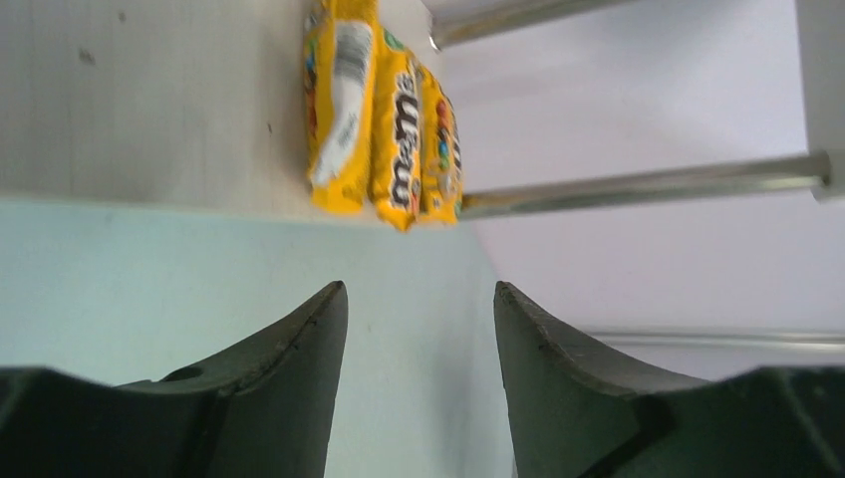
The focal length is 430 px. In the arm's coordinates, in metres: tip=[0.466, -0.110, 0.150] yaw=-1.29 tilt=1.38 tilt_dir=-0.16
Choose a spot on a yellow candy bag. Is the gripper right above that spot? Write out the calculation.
Yellow candy bag: at (395, 184)
Spot straight below the gripper: (153, 304)
Offset right in the image ≈ 0.081 m
Offset up in the image ≈ 0.075 m
Image right, in the arm's axes = (cos(yaw), sin(yaw)) = (cos(-1.29), sin(-1.29)) = (0.277, -0.961)
Image up, in the arm's axes = (-sin(yaw), cos(yaw)) = (0.961, 0.277)
Move = offset right × image right + offset up × image up = 0.081 × (0.277, -0.961) + 0.075 × (0.961, 0.277) = (0.095, -0.057) m
Target = tip + move = (0.466, -0.110) + (0.095, -0.057) = (0.561, -0.167) m
Length of the move = √(0.095² + (-0.057)²) = 0.111 m
Lined up (within 0.02 m)? 0.111 ≥ 0.02, so no
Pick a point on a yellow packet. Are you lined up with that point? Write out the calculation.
Yellow packet: at (441, 203)
Spot straight below the gripper: (153, 304)
Offset right in the image ≈ 0.148 m
Offset up in the image ≈ 0.081 m
Image right, in the arm's axes = (cos(yaw), sin(yaw)) = (cos(-1.29), sin(-1.29)) = (0.277, -0.961)
Image up, in the arm's axes = (-sin(yaw), cos(yaw)) = (0.961, 0.277)
Move = offset right × image right + offset up × image up = 0.148 × (0.277, -0.961) + 0.081 × (0.961, 0.277) = (0.119, -0.120) m
Target = tip + move = (0.466, -0.110) + (0.119, -0.120) = (0.585, -0.230) m
Length of the move = √(0.119² + (-0.120)²) = 0.169 m
Lined up (within 0.02 m)? 0.169 ≥ 0.02, so no
